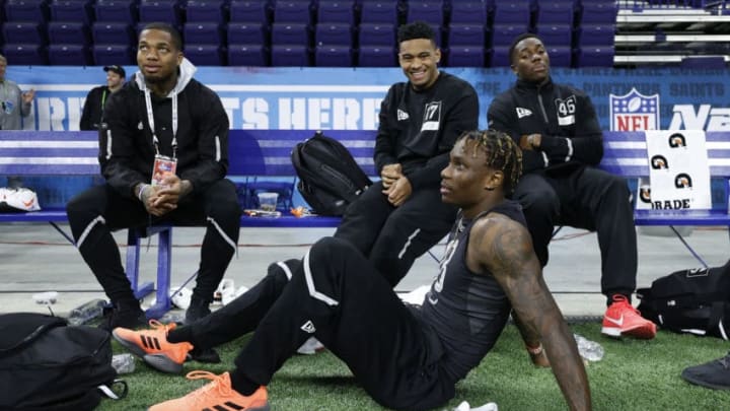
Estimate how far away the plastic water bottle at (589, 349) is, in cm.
290.2
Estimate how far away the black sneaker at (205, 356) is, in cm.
274.6
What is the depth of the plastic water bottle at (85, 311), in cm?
358.4
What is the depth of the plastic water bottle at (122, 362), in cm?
260.7
